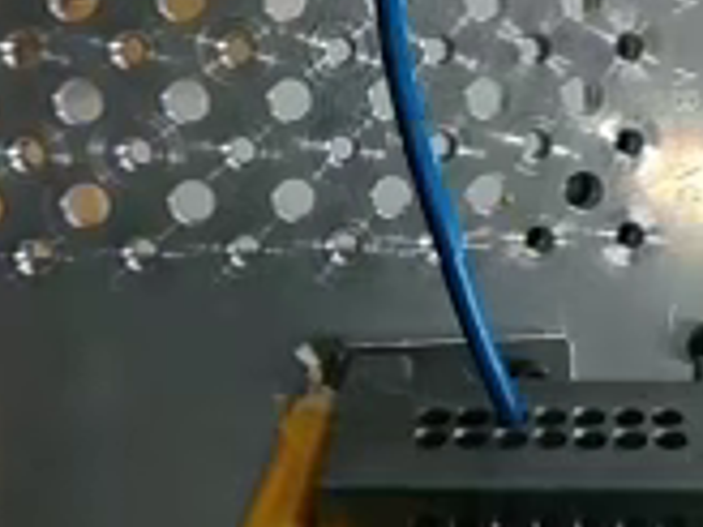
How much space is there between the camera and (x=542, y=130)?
26.7 centimetres

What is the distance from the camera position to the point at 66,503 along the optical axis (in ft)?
0.894

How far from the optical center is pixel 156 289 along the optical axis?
0.268m

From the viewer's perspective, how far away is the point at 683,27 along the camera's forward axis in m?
0.265

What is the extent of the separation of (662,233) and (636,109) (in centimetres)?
2.7

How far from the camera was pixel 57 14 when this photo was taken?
26.0 centimetres

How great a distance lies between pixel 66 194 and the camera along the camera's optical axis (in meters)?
0.264

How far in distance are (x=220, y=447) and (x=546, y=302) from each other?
0.074 m

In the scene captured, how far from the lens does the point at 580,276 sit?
271 mm

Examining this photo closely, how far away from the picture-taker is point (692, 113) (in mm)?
268

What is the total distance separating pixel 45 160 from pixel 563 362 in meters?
0.112

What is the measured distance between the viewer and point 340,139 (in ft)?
0.874

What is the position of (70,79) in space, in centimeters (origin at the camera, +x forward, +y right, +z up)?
(26.2, -5.4, 3.6)

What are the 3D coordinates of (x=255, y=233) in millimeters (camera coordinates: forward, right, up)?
(267, -19, 6)

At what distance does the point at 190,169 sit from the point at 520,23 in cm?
7.3

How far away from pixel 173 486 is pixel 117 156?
68mm

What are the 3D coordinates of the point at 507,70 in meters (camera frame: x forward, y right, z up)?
(0.265, 0.032, 0.040)

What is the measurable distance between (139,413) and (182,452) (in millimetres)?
12
